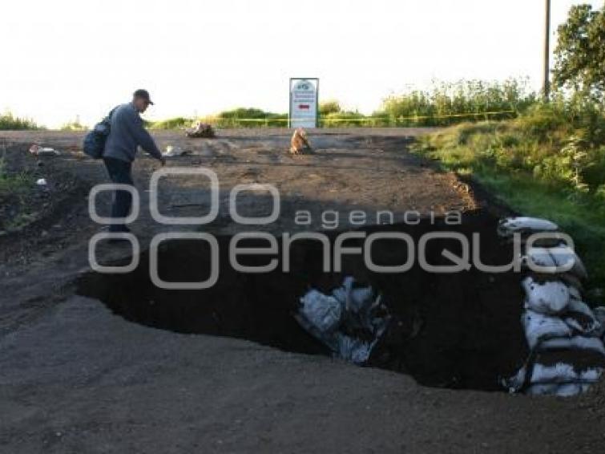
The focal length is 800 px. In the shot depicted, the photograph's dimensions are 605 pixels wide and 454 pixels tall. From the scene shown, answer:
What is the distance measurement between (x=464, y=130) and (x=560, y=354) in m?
10.7

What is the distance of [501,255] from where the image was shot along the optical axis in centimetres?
967

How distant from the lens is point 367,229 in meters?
10.3

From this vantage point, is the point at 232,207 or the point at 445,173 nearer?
the point at 232,207

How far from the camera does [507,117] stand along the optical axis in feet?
82.8

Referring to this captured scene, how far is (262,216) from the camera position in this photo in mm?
11088

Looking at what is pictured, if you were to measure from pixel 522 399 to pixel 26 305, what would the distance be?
478 cm

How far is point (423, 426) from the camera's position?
523cm

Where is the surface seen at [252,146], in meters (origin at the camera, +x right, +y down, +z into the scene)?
(-1.11, -1.80, 17.86)

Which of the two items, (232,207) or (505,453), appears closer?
(505,453)

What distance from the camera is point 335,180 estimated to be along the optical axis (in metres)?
13.8

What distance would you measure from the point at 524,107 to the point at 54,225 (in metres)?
17.2

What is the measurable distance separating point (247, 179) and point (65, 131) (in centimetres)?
1003

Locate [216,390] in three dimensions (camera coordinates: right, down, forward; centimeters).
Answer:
(-63, 120, 589)

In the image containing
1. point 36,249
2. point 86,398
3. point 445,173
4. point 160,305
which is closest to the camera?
point 86,398

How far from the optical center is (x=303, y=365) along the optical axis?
20.9 ft

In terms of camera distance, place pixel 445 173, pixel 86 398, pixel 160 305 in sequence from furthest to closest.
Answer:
pixel 445 173
pixel 160 305
pixel 86 398

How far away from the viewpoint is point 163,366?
6358 mm

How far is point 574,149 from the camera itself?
14853mm

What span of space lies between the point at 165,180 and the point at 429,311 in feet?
20.1

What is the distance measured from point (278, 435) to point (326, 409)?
20.5 inches

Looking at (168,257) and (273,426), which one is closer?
(273,426)

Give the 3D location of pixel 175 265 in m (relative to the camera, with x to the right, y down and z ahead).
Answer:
(-1.45, 0.44, 9.18)
